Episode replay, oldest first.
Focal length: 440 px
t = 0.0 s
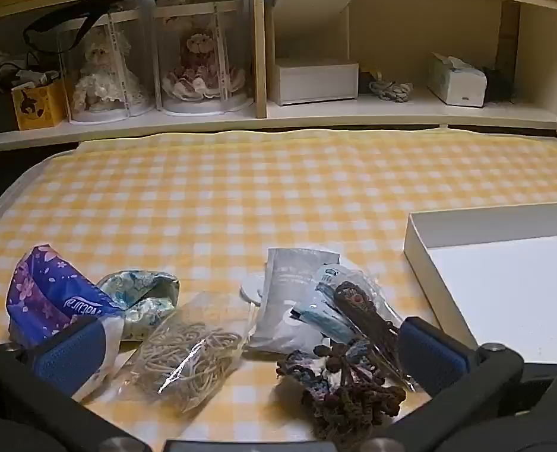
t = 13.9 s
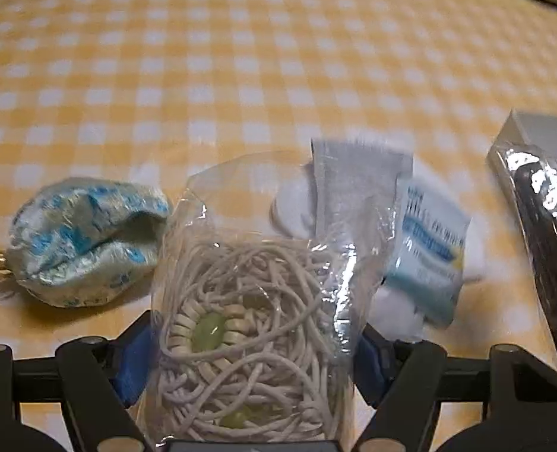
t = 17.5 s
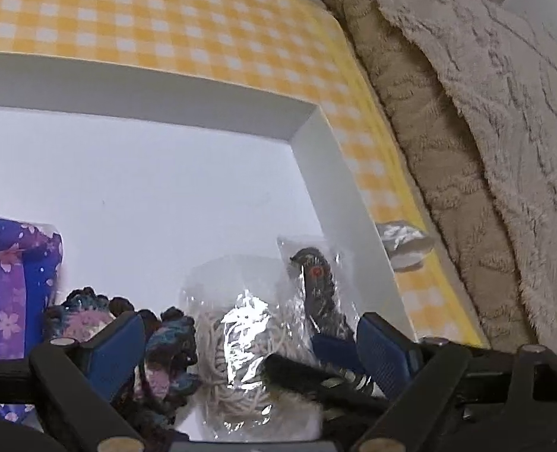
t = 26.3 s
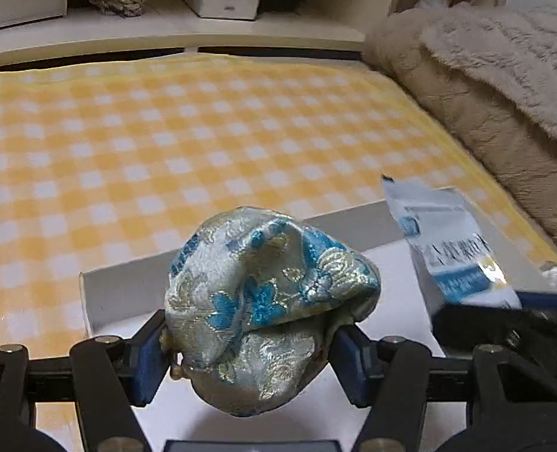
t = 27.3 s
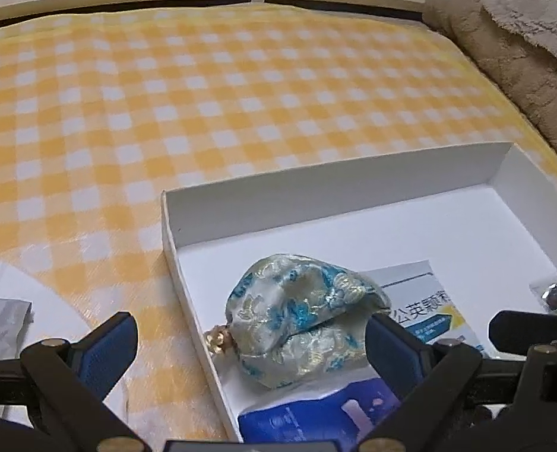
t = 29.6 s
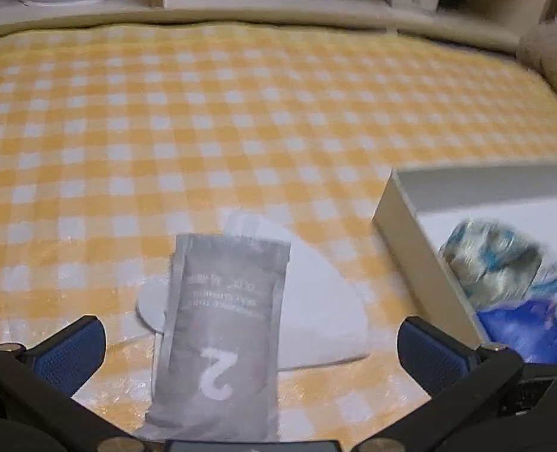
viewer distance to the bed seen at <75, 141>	347 millimeters.
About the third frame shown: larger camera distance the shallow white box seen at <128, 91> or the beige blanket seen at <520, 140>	The beige blanket.
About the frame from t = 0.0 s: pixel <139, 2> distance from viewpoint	759 millimeters.
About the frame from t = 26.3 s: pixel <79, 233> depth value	296 millimeters.
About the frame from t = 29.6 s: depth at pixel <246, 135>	398 millimeters.
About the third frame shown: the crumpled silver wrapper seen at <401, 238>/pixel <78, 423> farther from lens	The crumpled silver wrapper seen at <401, 238>.
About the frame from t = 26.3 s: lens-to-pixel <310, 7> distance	790 millimeters.
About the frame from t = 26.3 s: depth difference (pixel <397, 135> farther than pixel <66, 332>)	275 millimeters.
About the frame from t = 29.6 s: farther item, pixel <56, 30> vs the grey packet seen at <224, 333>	Pixel <56, 30>.
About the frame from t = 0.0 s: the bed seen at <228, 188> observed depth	621 millimeters.
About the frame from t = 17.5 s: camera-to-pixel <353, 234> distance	357 millimeters.
